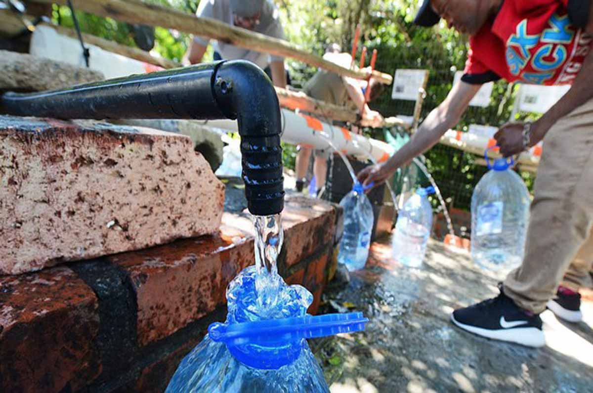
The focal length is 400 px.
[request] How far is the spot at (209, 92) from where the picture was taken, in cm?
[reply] Looks like 28.4 centimetres.
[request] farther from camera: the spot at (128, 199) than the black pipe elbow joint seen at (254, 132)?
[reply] yes
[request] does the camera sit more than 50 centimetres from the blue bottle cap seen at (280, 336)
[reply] no
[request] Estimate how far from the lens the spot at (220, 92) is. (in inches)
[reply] 11.1 inches.
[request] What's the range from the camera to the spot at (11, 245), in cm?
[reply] I'd say 34.8 centimetres.
